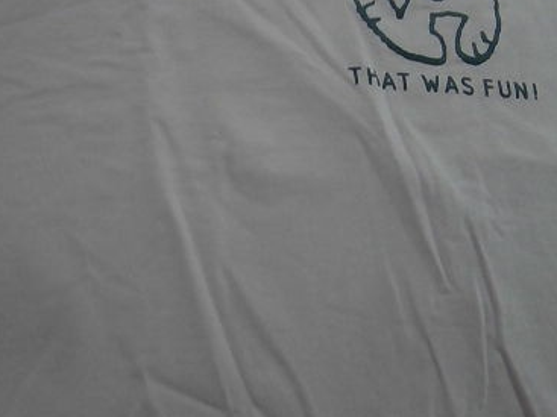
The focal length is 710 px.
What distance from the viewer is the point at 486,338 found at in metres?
0.298

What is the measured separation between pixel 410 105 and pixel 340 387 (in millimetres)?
123

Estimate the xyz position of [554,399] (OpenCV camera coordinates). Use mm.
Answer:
(113, 79, 303)

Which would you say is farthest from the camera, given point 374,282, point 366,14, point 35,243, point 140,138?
point 366,14

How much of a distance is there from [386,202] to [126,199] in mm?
107

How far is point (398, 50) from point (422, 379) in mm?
139

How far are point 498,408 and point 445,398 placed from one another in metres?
0.024

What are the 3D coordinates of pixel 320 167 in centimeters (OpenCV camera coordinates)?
(1.7, -1.7, 28.8)

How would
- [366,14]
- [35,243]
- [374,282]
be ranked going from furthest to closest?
[366,14]
[374,282]
[35,243]

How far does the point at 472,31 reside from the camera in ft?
1.075

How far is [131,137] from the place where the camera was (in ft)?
0.867

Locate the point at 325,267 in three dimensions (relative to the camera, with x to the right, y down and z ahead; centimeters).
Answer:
(1.8, 2.3, 28.0)

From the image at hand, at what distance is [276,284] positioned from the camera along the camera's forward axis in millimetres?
272

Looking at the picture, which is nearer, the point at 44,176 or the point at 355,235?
the point at 44,176

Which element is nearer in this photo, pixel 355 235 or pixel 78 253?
pixel 78 253

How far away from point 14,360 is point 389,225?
0.153 m

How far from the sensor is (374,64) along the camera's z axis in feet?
1.009

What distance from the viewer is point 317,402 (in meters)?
0.269

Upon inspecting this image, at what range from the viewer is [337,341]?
0.905 feet

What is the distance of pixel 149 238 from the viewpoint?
0.259 m

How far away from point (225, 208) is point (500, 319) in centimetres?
12.4

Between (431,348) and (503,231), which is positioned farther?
(503,231)

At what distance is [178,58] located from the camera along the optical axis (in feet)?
0.909
